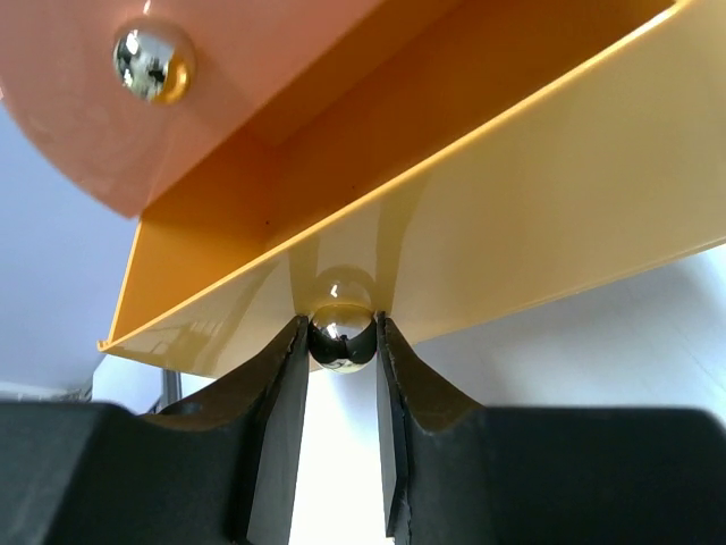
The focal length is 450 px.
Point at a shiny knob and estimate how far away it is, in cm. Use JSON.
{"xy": [342, 335], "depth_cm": 12.8}
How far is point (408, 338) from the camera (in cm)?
16.6
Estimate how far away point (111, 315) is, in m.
0.671
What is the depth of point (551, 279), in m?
0.126
